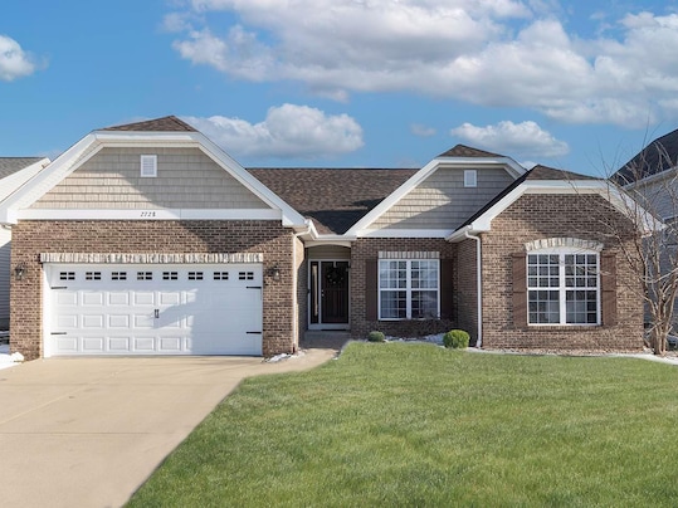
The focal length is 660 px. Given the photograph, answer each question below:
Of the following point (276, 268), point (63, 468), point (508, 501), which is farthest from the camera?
point (276, 268)

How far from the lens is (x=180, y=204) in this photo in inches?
567

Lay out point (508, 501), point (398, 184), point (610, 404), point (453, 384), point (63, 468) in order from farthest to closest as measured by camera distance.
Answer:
point (398, 184) → point (453, 384) → point (610, 404) → point (63, 468) → point (508, 501)

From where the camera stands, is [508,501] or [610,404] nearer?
[508,501]

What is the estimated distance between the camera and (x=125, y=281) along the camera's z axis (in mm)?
14576

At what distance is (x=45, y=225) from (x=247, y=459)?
33.1 ft

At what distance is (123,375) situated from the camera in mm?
12113

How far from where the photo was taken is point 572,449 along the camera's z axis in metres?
6.25

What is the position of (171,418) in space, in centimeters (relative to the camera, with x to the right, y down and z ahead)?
(-214, 210, 849)

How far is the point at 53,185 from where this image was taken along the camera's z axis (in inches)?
566

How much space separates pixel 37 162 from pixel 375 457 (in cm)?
2271

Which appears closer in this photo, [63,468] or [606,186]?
[63,468]

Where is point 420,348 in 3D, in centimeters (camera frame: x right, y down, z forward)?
(175, 203, 1414)

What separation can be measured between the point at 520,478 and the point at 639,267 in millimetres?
10833

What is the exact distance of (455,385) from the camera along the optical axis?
9.98m

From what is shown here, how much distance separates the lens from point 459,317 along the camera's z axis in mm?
17116

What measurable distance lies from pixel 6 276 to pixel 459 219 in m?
16.5

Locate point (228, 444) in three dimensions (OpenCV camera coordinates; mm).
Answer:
(-1153, 1985, 6898)

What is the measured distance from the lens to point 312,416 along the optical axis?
8.00 m

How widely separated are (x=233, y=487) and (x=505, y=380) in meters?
6.05

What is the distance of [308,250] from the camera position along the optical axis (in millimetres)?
20112

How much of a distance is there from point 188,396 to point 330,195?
37.6ft

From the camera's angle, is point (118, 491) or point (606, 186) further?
point (606, 186)
